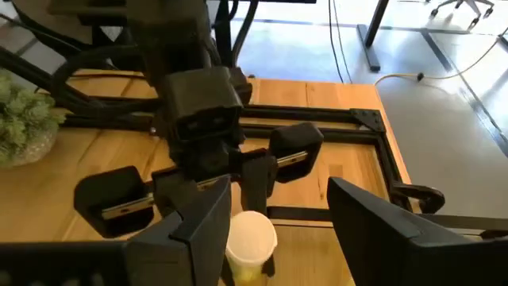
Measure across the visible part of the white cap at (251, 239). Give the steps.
Physical size ≈ 2.6 cm
Edge pixels: (247, 266), (257, 212)
Size in pixels = √((257 - 247)² + (266 - 212)²) = 55 px
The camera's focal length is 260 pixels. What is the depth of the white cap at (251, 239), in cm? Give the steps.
Depth = focal length × physical size / size in pixels = 260 × 2.6 / 55 = 12.3 cm
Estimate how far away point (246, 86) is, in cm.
18.1
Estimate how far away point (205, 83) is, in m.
0.164
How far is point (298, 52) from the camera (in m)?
2.312
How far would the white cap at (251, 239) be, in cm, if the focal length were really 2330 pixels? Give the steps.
Depth = focal length × physical size / size in pixels = 2330 × 2.6 / 55 = 110.1 cm
